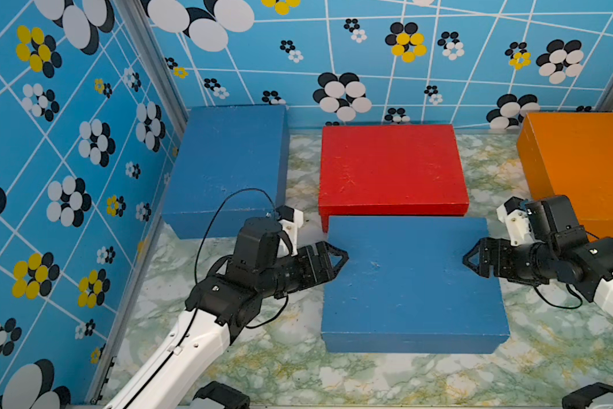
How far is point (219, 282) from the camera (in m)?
0.585
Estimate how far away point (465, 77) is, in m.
1.134
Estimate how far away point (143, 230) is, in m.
1.059
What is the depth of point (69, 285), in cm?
78.7
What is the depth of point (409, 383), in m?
0.809
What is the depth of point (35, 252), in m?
0.705
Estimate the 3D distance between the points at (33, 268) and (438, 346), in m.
0.727
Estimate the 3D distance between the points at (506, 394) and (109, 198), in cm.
90.7
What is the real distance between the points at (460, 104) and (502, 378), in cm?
70.6
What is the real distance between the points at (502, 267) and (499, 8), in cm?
61.2
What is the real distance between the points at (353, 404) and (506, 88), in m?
0.865
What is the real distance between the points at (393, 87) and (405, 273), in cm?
54.0
